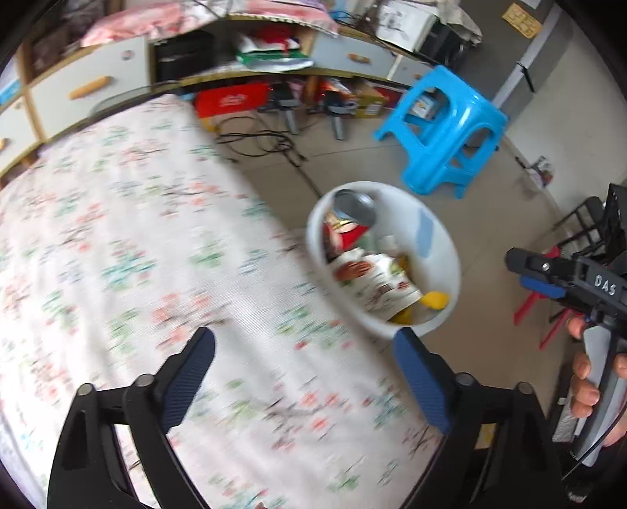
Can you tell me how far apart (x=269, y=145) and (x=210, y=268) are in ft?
2.088

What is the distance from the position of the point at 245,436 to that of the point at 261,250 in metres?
0.136

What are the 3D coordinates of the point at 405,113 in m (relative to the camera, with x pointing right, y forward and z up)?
(0.359, 0.695, 0.547)

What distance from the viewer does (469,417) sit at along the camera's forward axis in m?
0.046

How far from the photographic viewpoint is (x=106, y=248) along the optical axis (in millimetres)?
145

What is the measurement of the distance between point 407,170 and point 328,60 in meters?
0.497

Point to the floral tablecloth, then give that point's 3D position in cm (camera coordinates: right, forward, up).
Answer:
[117,243], at (-15.3, 15.0, 1.6)

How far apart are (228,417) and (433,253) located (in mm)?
281

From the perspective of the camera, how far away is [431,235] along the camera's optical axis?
0.898 feet

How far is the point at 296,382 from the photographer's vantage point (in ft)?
0.471

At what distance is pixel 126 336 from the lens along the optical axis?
0.126 metres

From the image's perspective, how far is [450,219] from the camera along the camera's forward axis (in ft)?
2.553

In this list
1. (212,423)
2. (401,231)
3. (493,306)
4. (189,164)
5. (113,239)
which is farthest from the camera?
(493,306)

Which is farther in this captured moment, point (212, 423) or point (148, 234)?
point (148, 234)

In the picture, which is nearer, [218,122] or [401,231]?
[401,231]

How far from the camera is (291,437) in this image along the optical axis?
126 mm

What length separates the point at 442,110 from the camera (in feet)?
2.433

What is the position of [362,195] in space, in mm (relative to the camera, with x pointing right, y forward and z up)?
(63, 259, 77)
